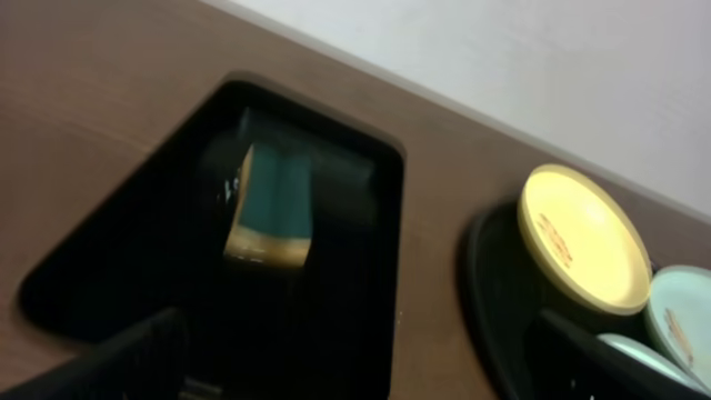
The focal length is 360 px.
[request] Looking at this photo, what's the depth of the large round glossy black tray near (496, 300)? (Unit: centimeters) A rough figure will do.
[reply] 32 centimeters
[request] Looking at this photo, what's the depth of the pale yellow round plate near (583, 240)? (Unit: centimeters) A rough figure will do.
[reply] 43 centimeters
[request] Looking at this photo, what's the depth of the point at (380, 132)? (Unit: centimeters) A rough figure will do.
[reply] 44 centimeters
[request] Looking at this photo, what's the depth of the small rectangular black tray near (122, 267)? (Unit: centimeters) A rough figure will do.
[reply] 22 centimeters
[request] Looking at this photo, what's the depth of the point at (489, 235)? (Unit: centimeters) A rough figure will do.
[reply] 39 centimeters
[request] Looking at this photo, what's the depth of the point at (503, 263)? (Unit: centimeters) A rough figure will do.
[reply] 36 centimeters
